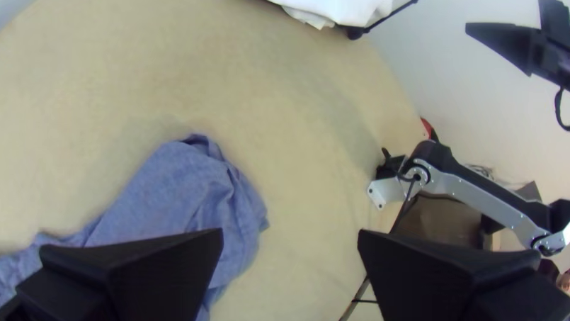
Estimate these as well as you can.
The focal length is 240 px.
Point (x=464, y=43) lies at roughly 0.752 m from the camera.
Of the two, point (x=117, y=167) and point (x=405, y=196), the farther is point (x=405, y=196).
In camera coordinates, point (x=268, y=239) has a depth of 0.310 m.
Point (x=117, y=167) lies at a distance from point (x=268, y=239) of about 0.212 m.
